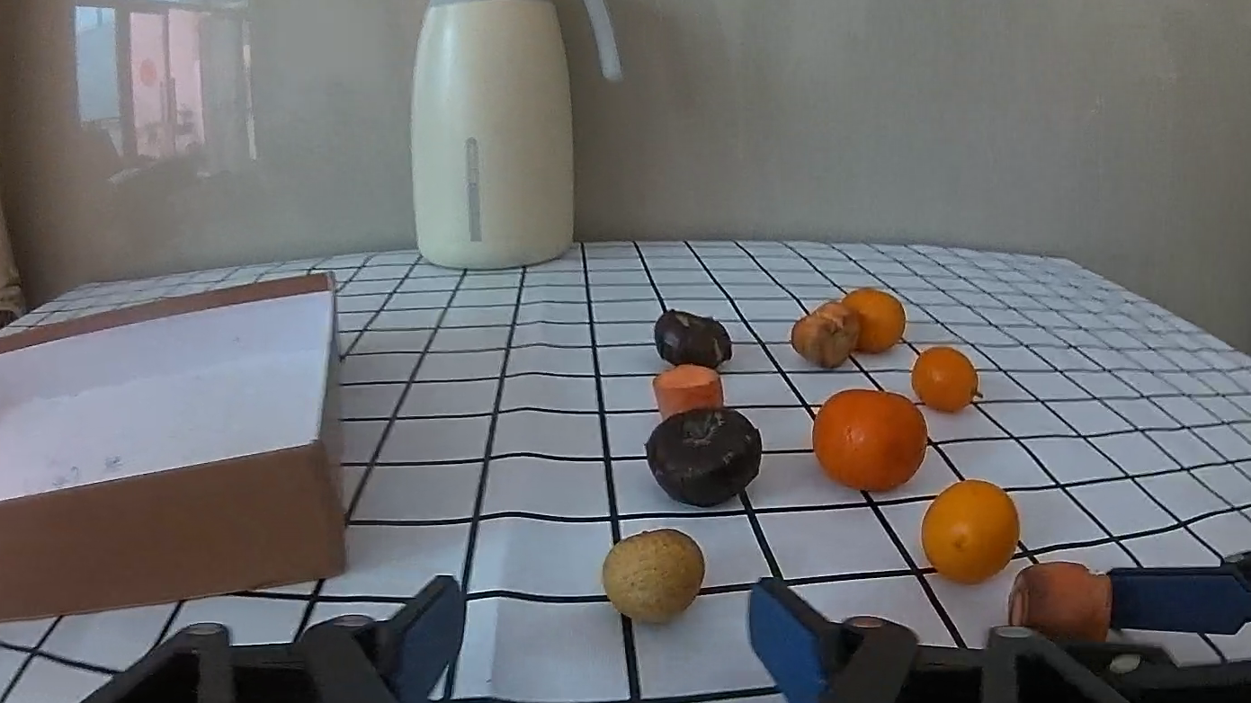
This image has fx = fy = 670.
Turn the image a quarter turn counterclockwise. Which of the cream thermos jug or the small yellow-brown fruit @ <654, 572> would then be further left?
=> the cream thermos jug
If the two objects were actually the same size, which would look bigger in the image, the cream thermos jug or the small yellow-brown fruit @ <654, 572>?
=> the small yellow-brown fruit
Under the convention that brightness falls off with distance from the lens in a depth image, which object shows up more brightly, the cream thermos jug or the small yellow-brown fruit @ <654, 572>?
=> the small yellow-brown fruit
